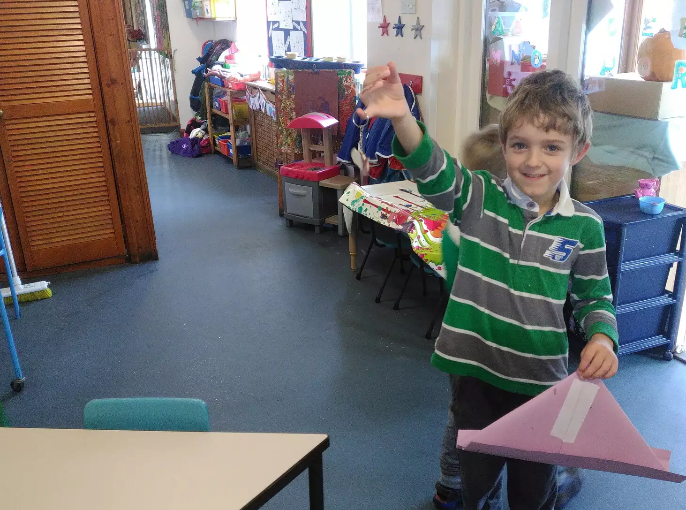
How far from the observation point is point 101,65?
3.83 metres

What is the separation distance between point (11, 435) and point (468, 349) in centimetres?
101

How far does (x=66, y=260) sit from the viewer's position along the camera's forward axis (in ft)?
13.5

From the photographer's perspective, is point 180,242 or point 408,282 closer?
point 408,282

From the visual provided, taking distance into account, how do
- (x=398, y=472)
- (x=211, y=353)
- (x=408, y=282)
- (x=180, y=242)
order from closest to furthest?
(x=398, y=472) → (x=211, y=353) → (x=408, y=282) → (x=180, y=242)

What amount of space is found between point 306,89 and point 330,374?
2.65m

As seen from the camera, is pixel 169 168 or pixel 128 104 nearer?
pixel 128 104

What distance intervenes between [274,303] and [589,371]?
251cm

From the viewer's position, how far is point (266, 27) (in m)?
6.72

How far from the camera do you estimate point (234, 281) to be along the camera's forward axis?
12.7 feet

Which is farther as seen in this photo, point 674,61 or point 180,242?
point 180,242

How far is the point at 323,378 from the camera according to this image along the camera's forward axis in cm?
278

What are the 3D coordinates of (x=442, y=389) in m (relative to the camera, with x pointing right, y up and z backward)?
(0.43, -0.58, -2.66)

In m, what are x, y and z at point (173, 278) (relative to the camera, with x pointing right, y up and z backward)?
(-1.09, -0.15, -3.98)

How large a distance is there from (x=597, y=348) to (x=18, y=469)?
1161 mm

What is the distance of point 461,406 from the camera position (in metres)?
1.51

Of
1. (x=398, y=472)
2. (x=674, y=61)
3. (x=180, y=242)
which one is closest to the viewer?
(x=398, y=472)

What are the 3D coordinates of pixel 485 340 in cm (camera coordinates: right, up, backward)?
(32, -19, -139)

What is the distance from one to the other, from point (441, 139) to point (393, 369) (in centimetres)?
170

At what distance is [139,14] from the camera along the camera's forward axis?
1058 centimetres

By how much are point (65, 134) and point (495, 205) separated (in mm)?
3316

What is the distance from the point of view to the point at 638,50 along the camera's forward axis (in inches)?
106

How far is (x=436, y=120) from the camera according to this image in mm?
3885
